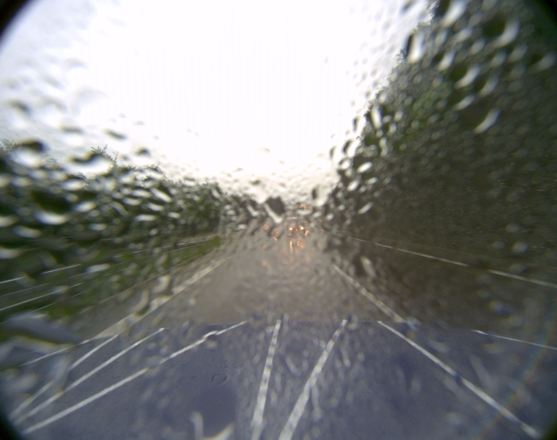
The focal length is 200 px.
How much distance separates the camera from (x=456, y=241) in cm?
813

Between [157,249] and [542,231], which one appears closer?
[542,231]

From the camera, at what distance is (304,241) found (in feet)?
49.5

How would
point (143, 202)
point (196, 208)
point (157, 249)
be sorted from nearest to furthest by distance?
point (157, 249), point (143, 202), point (196, 208)

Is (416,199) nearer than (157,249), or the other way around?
(416,199)

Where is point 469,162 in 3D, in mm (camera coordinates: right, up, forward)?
(8306, 2592, 8562)

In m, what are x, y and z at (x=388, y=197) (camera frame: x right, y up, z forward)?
(8.25, 1.84, 14.78)

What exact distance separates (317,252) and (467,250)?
5885 millimetres

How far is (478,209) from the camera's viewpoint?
7531mm

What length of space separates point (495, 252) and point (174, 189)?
49.5 metres

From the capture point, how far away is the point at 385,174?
16529mm

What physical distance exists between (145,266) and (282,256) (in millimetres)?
5276

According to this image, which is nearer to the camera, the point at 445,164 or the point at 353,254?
the point at 353,254

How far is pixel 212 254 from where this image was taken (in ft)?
33.6

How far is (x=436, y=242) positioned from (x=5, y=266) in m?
18.4

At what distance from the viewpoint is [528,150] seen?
6.43 metres

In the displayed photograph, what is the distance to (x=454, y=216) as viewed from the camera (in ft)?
28.0

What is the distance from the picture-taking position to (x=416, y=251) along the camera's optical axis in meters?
9.36

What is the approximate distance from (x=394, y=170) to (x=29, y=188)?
24.6 meters

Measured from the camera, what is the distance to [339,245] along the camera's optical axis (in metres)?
12.8

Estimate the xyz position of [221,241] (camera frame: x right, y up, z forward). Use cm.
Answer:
(-442, -144, 1476)

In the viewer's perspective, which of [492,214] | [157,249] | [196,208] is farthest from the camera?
[196,208]

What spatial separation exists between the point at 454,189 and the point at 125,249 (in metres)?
19.5
